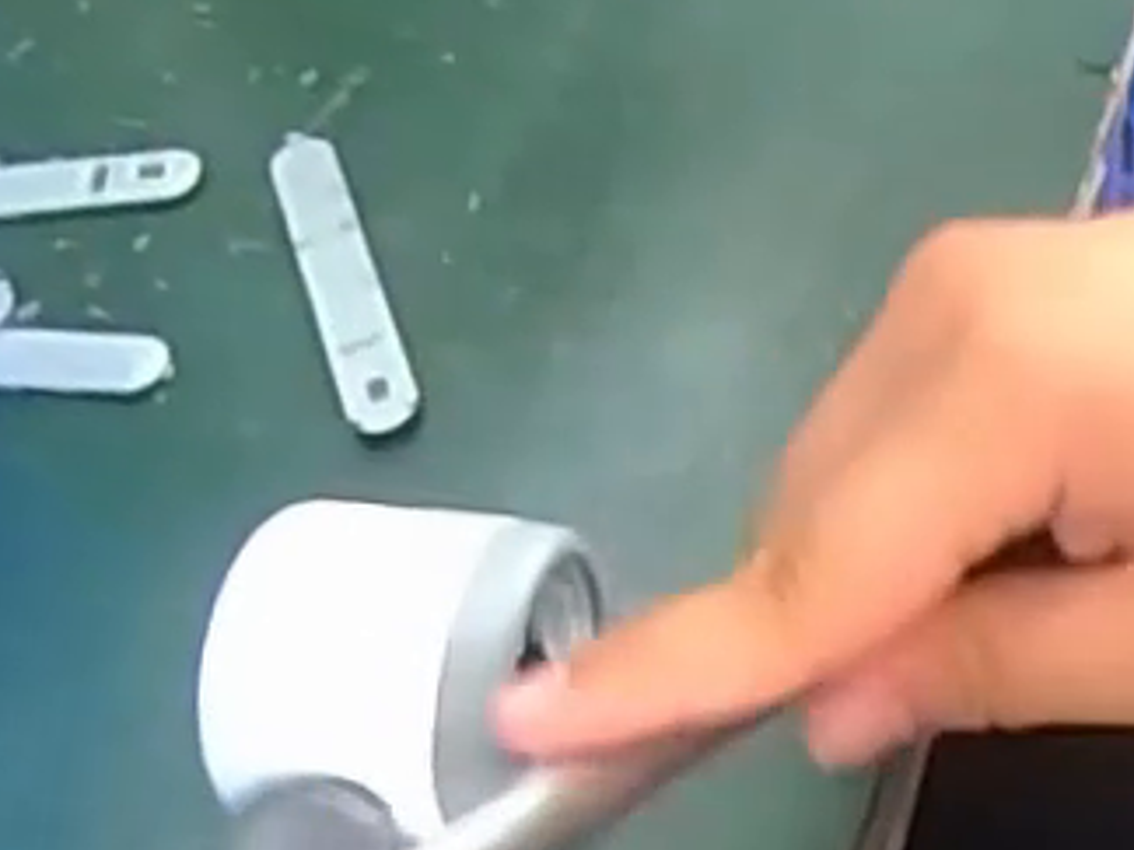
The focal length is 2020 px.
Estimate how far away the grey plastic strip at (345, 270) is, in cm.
44.7
